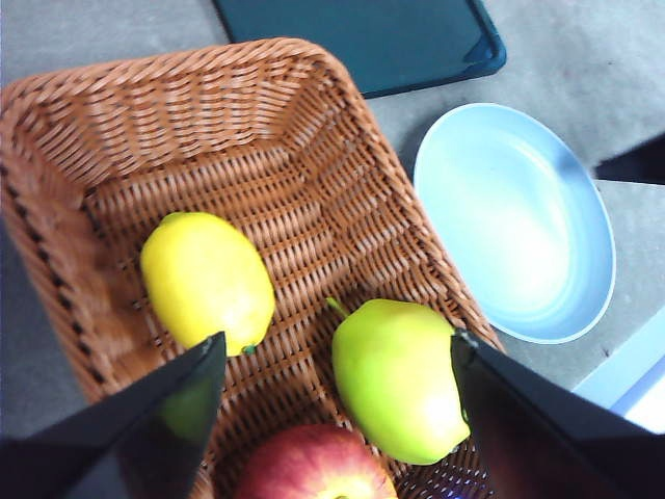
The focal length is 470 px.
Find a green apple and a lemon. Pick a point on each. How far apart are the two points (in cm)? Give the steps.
Green apple: at (397, 379), depth ≈ 23.4 cm
Lemon: at (206, 282), depth ≈ 21.8 cm
Gap across the image ≈ 10.3 cm
Depth gap = 23.4 - 21.8 = 1.6 cm
Straight-line distance = √(gap across the image² + depth gap²) = √(10.3² + 1.6²) = 10.4 cm
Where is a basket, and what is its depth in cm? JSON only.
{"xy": [313, 136], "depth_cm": 31.3}
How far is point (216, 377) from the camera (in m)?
0.119
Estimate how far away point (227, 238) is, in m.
0.234
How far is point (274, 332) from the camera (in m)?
0.281
